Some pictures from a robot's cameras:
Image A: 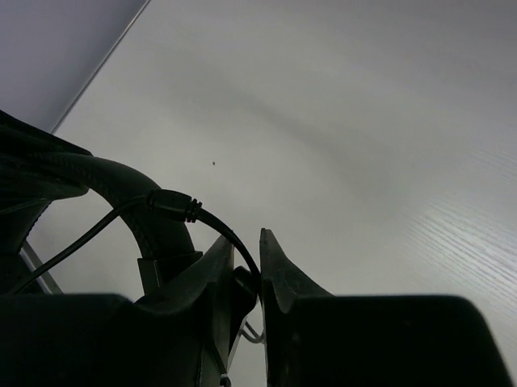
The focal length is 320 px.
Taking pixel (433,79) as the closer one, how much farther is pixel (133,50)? 7.9 inches
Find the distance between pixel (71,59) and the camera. 24.0 inches
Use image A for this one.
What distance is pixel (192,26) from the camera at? 20.5 inches
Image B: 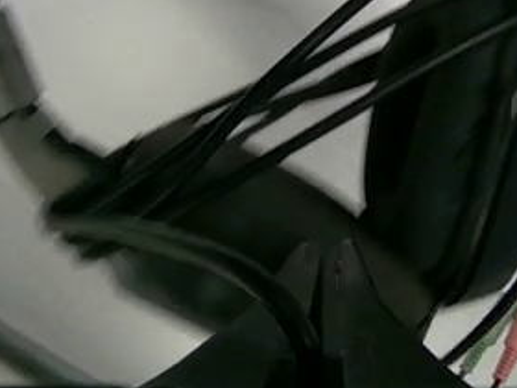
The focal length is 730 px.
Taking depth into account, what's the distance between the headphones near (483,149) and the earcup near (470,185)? 0.4 inches
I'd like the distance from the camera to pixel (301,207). 7.3 inches
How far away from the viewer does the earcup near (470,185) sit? 7.2 inches
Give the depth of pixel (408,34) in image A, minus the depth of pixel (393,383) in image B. 11.9 inches
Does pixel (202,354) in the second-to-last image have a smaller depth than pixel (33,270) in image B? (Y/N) Y
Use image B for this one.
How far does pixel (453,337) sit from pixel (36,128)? 9.8 inches
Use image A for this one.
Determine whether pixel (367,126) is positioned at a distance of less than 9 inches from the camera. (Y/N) N
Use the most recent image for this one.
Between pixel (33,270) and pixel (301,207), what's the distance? 8.7 inches
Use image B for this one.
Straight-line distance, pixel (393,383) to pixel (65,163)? 4.9 inches
